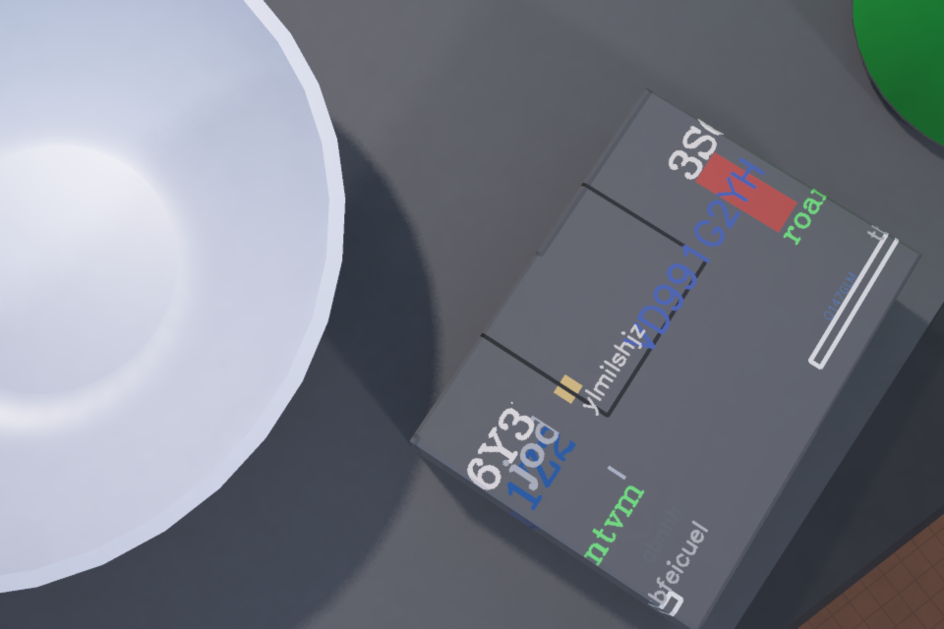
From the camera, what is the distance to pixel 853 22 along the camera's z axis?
0.818 ft

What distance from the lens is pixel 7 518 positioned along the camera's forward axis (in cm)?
21.1

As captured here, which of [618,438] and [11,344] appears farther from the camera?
[11,344]

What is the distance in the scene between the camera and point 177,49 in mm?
233

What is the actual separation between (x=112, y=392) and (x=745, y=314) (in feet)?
0.439

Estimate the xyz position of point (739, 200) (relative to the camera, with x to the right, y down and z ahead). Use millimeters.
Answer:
(54, -23, 217)

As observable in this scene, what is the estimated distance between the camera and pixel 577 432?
208 millimetres

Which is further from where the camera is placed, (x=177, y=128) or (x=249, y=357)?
(x=177, y=128)

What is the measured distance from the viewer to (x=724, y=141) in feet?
0.722

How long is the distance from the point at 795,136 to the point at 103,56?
158 mm

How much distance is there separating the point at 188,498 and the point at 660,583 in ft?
0.290

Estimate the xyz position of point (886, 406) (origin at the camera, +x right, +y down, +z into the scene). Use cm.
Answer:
(9.1, 2.0, 23.6)

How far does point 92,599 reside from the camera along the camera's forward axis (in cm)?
22.7

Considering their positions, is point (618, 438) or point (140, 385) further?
point (140, 385)

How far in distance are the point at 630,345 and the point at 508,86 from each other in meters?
0.075

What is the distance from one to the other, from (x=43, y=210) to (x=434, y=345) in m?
0.092

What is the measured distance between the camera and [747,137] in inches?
9.78

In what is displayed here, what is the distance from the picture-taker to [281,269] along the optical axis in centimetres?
22.3

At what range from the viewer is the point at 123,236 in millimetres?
239

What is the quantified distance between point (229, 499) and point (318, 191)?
70 mm

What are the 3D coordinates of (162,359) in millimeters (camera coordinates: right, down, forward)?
(-67, 10, 233)
